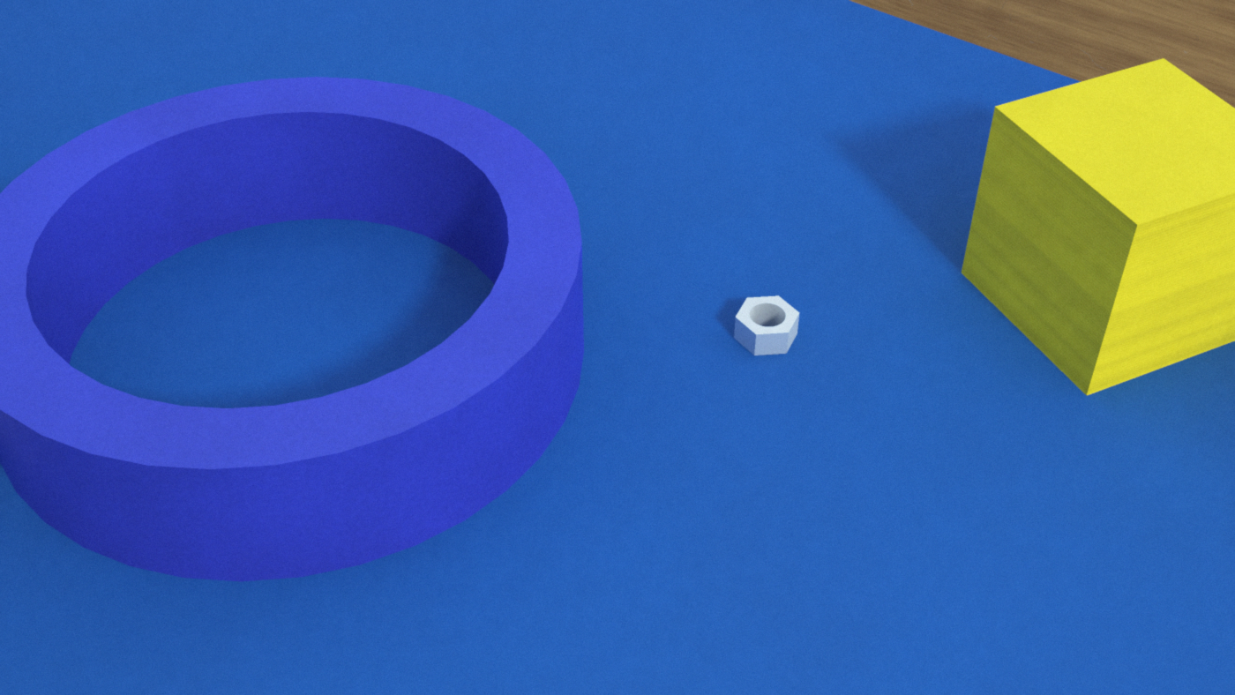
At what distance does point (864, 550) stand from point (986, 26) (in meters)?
0.573

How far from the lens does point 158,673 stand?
0.670 ft

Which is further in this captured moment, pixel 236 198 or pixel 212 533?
pixel 236 198

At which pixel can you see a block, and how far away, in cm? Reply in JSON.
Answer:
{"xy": [1111, 222], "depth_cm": 22.7}

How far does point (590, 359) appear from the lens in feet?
0.827

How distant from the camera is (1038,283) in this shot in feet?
0.816

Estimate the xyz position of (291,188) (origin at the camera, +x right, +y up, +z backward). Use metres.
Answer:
(-0.061, 0.030, -0.276)

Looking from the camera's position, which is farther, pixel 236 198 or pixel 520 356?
pixel 236 198

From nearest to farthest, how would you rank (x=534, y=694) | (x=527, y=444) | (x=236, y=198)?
(x=534, y=694) → (x=527, y=444) → (x=236, y=198)

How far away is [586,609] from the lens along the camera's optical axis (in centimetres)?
21.3

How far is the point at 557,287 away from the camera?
0.229m

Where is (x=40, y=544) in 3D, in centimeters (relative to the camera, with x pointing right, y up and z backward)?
(-8.7, -3.0, -22.1)

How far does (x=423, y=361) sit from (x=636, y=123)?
0.107 m

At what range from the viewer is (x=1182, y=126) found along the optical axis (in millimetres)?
241

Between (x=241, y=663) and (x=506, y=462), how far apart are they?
0.049 metres

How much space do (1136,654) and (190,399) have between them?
0.501 ft

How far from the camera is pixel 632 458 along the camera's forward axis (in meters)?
0.235

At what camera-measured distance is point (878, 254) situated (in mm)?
273
